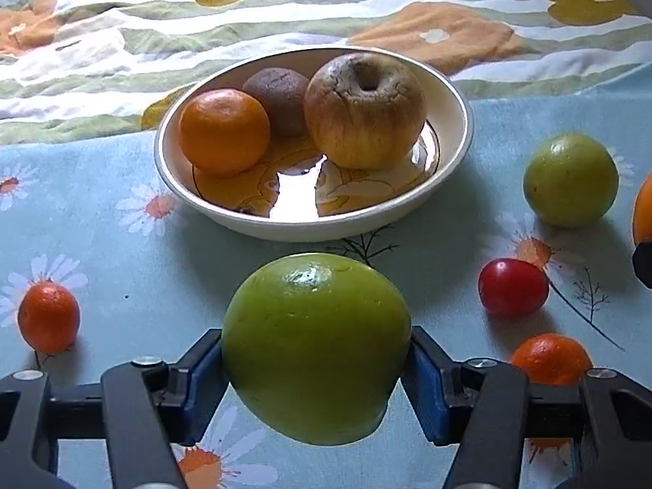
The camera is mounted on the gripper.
**Question:** From this photo, how wide is the brown wrinkled apple at 362,101? I need it in cm.
**Answer:** Approximately 7.1 centimeters.

**Question:** The green apple at 314,329 — how wide is it in reality? I need it in cm.
**Answer:** Approximately 4.5 centimeters.

**Question:** From the camera, how far is the red cherry tomato? I need it in cm.
**Answer:** Approximately 24.7 centimeters.

**Question:** The green apple at 314,329 vs the brown wrinkled apple at 362,101, which is nearer the lens?
**Answer:** The green apple.

